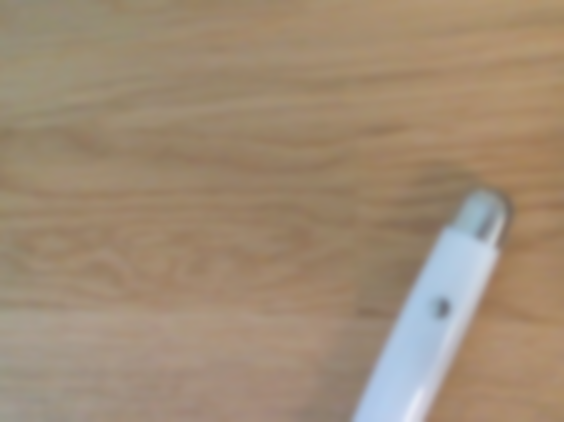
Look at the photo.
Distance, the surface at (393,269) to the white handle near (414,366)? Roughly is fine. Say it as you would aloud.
three centimetres
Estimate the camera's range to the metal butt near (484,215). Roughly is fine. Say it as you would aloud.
nineteen centimetres
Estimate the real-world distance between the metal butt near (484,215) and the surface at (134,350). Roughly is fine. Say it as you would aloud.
ten centimetres
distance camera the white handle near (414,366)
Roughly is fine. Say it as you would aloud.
nineteen centimetres
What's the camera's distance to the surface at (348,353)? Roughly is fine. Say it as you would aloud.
twenty-one centimetres
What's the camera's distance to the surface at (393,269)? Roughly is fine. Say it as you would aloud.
twenty-one centimetres
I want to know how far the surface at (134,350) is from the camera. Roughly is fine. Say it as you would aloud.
twenty-two centimetres
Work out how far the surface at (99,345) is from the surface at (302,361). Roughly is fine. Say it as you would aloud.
five centimetres
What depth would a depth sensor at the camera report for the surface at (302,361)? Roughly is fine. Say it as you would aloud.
twenty-one centimetres
